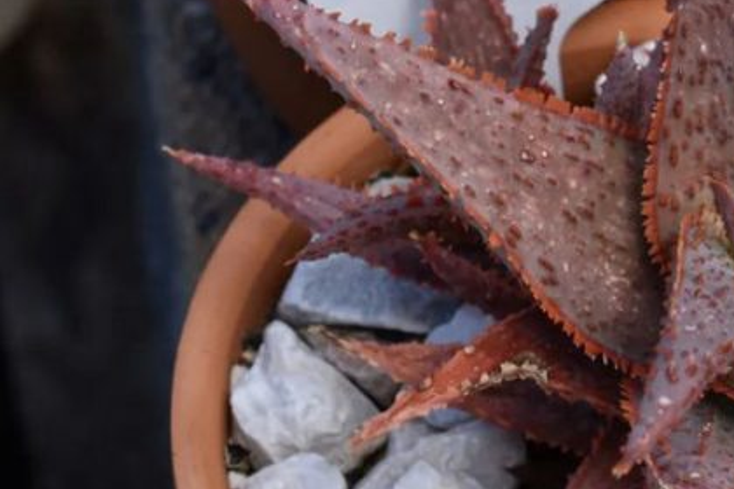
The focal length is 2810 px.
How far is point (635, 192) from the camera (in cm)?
41.4
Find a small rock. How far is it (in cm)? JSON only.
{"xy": [360, 297], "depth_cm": 46.2}
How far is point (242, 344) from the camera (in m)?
0.463
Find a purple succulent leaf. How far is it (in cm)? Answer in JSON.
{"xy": [497, 168], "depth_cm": 39.4}
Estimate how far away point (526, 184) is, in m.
0.398
